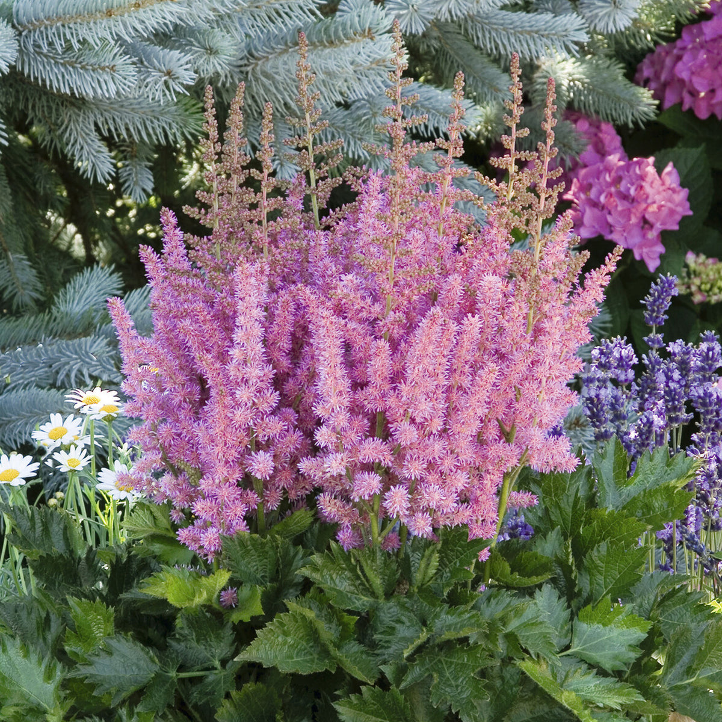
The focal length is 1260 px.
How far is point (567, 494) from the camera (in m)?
0.905
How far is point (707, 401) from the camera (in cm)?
107.7
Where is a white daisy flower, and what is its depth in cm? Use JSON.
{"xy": [91, 398], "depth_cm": 118.5}
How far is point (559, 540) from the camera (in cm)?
87.8
